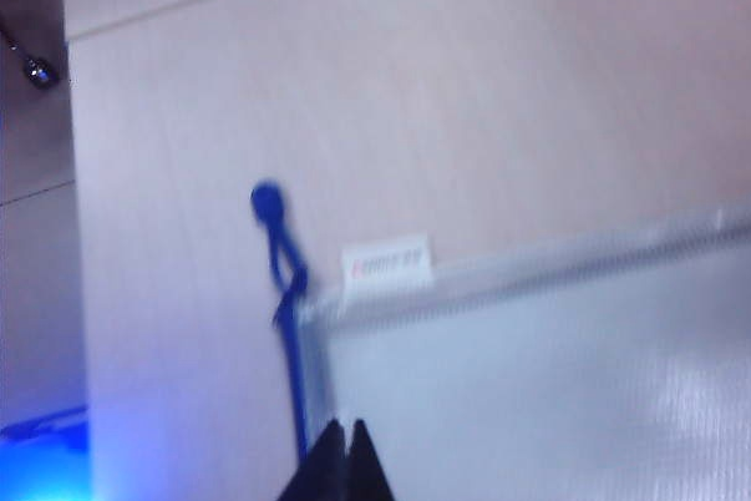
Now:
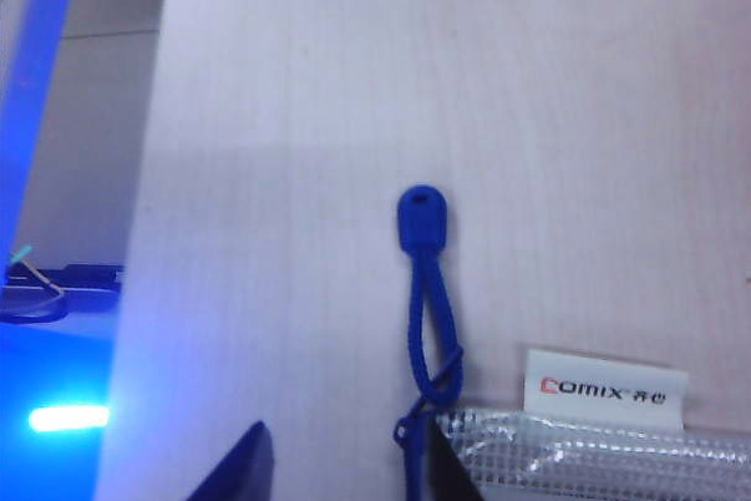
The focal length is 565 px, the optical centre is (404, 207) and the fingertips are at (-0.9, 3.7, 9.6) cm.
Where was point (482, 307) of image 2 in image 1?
[313, 238]
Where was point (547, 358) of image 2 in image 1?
[353, 253]
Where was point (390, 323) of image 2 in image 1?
[259, 268]
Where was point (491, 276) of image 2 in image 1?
[314, 219]
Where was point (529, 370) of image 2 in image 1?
[346, 263]
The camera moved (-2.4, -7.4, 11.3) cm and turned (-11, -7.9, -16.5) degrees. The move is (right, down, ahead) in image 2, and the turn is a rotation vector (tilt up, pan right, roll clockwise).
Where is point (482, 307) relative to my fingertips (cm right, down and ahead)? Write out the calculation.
In image 1: (313, 238)
Lens distortion: small
Without the rotation = (313, 238) rotated by (11, 7.9, 16.5) degrees = (401, 115)
Disparity in y = 115 - 307 = -192 px
Pixels from centre = 115 - 207 = -92 px
Depth = (focal length · move down - pixels from centre · move ahead) / disparity = (565 · (-7.4) - (-92) · 11.3) / (-192) = (-4181 - (-1039.6)) / (-192) = -3141.4 / (-192) = 16.4 cm
Right of the camera = (x - centre x) · depth / focal length = (482 - 404) · 16.4 / 565 = 2.3 cm
Down from the camera = (y - centre y) · depth / focal length = (307 - 207) · 16.4 / 565 = 2.9 cm
Offset = (right, down, depth) - fingertips = (2.3, 2.9, 16.4) - (-0.9, 3.7, 9.6) = (3.2, -0.8, 6.8) cm
Between the fingers? no
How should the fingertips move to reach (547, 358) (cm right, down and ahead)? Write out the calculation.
In image 1: (353, 253)
Lens distortion: small
Without the rotation = (353, 253) rotated by (11, 7.9, 16.5) degrees = (435, 140)
Disparity in y = 140 - 358 = -218 px
Pixels from centre = 140 - 207 = -67 px
Depth = (focal length · move down - pixels from centre · move ahead) / disparity = (565 · (-7.4) - (-67) · 11.3) / (-218) = (-4181 - (-757.1)) / (-218) = -3423.9 / (-218) = 15.7 cm
Right of the camera = (x - centre x) · depth / focal length = (547 - 404) · 15.7 / 565 = 4.0 cm
Down from the camera = (y - centre y) · depth / focal length = (358 - 207) · 15.7 / 565 = 4.2 cm
Offset = (right, down, depth) - fingertips = (4.0, 4.2, 15.7) - (-0.9, 3.7, 9.6) = (4.9, 0.5, 6.1) cm
Between the fingers? no
